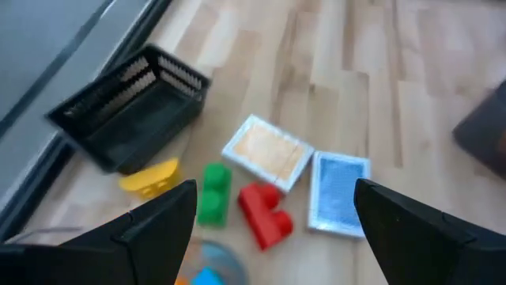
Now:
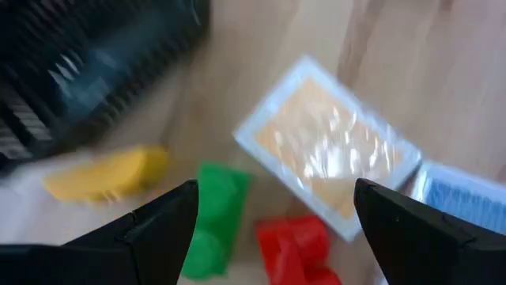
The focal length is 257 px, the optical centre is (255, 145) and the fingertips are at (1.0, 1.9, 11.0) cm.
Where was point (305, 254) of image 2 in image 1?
[267, 204]
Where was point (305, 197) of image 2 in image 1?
[261, 174]
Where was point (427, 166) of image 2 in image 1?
[317, 153]
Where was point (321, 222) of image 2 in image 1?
[272, 185]
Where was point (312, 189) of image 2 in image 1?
[264, 170]
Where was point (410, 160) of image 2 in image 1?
[308, 151]
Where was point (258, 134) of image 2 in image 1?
[233, 149]
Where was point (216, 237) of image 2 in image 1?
[218, 194]
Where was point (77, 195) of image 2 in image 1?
[140, 186]
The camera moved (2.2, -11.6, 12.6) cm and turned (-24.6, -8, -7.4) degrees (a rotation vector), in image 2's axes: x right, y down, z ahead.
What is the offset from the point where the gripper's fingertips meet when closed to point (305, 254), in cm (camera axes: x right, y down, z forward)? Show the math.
Match in image 1: (267, 204)
Lens distortion: small
Corrected for the turn = (267, 204) rotated by (24.6, 8, 7.4) degrees = (303, 96)
Shift in y = 96 - 254 = -158 px
Pixels from centre = 96 - 145 = -49 px
Depth = (focal length * move down - pixels from centre * move ahead) / shift = (257 * (-11.6) - (-49) * 12.6) / (-158) = (-2981.2 - (-617.4)) / (-158) = -2363.8 / (-158) = 15.0 cm
Right of the camera = (x - centre x) * depth / focal length = (305 - 255) * 15.0 / 257 = 2.9 cm
Down from the camera = (y - centre y) * depth / focal length = (254 - 145) * 15.0 / 257 = 6.4 cm
Offset = (right, down, depth) - fingertips = (2.9, 6.4, 15.0) - (1.0, 1.9, 11.0) = (1.9, 4.5, 4.0) cm
If I closed now, would that point be between the fingertips? no
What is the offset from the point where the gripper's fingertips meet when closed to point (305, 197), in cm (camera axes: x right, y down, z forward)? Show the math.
Match in image 1: (261, 174)
Lens distortion: small
Corrected for the turn = (261, 174) rotated by (24.6, 8, 7.4) degrees = (302, 64)
Shift in y = 64 - 197 = -133 px
Pixels from centre = 64 - 145 = -81 px
Depth = (focal length * move down - pixels from centre * move ahead) / shift = (257 * (-11.6) - (-81) * 12.6) / (-133) = (-2981.2 - (-1020.6)) / (-133) = -1960.6 / (-133) = 14.7 cm
Right of the camera = (x - centre x) * depth / focal length = (305 - 255) * 14.7 / 257 = 2.9 cm
Down from the camera = (y - centre y) * depth / focal length = (197 - 145) * 14.7 / 257 = 3.0 cm
Offset = (right, down, depth) - fingertips = (2.9, 3.0, 14.7) - (1.0, 1.9, 11.0) = (1.9, 1.1, 3.7) cm
If I closed now, would that point be between the fingertips? no
